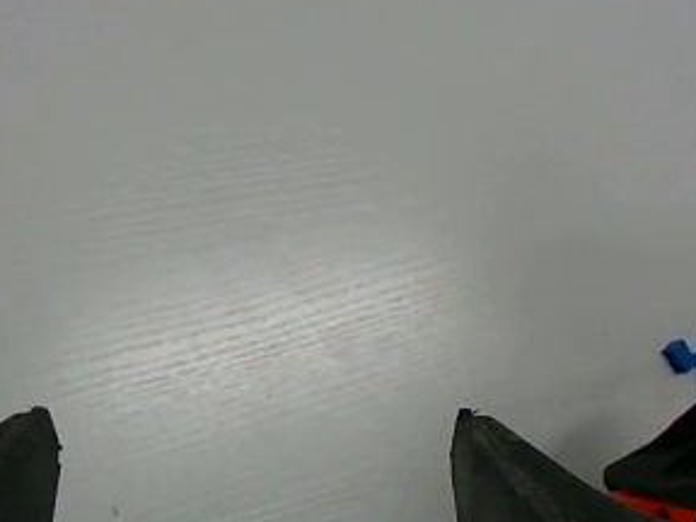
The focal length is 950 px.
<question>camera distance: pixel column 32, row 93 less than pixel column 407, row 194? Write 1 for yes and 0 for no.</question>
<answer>1</answer>
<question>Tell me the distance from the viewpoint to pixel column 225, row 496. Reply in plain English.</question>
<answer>From where the picture was taken, pixel column 225, row 496 is about 38.9 cm away.</answer>
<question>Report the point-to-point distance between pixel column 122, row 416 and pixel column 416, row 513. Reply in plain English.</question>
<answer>The straight-line distance between pixel column 122, row 416 and pixel column 416, row 513 is 14.0 cm.</answer>
